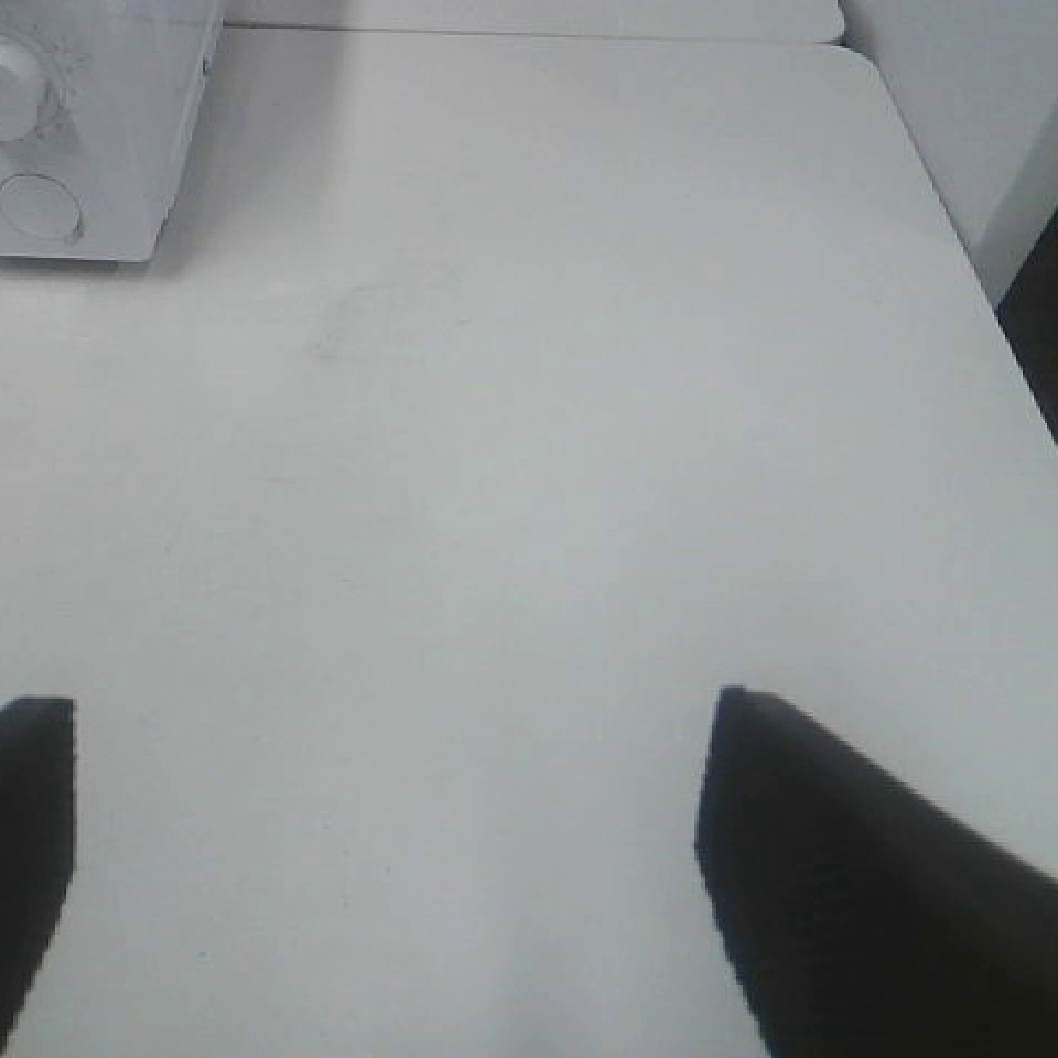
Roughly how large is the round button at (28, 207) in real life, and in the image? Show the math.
Real size ≈ 3.4 cm
Opposite edges: (1, 207), (78, 207)
Size in pixels = 78 - 1 = 77 px
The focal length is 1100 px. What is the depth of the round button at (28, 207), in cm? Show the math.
Distance from the camera = focal length * real size / size in pixels = 1100 * 3.4 / 77 = 48.6 cm
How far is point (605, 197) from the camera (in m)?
0.576
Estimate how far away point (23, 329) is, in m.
0.505
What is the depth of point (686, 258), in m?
0.545
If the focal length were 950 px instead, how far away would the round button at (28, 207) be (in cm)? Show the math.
Distance from the camera = focal length * real size / size in pixels = 950 * 3.4 / 77 = 41.9 cm
